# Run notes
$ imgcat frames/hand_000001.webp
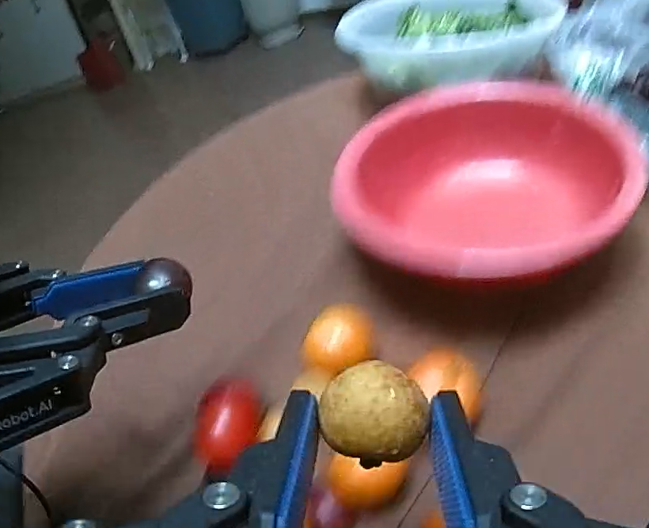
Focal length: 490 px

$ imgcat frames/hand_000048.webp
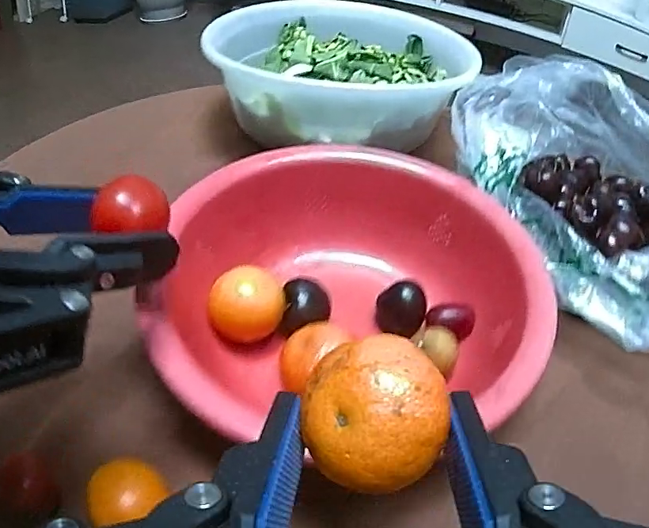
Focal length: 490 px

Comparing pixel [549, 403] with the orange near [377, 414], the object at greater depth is pixel [549, 403].
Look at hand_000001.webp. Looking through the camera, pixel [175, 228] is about 0.421 meters away.
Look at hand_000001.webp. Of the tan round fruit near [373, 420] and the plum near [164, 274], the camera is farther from the plum.
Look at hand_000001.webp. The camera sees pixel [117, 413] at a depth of 0.286 meters.
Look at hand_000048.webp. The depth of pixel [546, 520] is 0.064 meters.
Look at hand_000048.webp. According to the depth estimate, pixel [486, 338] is 0.236 meters from the camera.
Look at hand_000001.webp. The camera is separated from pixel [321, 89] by 0.555 meters.
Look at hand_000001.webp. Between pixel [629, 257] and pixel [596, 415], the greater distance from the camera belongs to pixel [629, 257].
